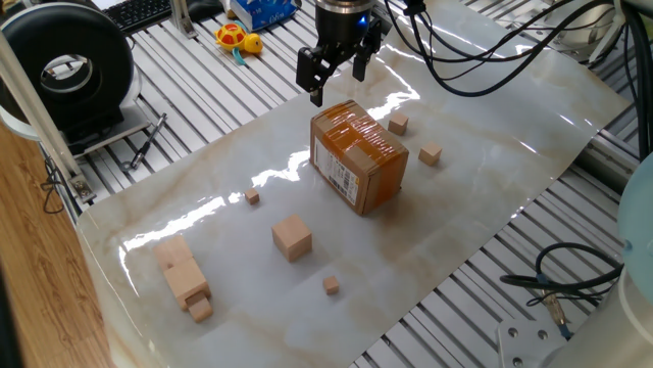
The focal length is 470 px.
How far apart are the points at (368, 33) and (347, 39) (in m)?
0.085
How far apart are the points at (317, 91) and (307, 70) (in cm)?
5.6
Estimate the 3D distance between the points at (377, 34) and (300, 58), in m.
0.133
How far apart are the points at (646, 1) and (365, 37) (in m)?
0.422
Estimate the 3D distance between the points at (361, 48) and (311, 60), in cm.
9.4
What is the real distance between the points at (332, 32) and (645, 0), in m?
0.363
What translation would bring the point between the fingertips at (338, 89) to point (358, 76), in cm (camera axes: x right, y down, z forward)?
3.3, -2.4, 1.3
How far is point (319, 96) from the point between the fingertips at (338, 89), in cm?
5.3
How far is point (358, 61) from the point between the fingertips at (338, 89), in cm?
5.3
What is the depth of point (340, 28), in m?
0.616
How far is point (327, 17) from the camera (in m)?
0.612
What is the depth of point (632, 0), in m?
0.364
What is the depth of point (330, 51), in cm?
65.4
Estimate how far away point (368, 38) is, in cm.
72.9
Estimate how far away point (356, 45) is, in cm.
67.2
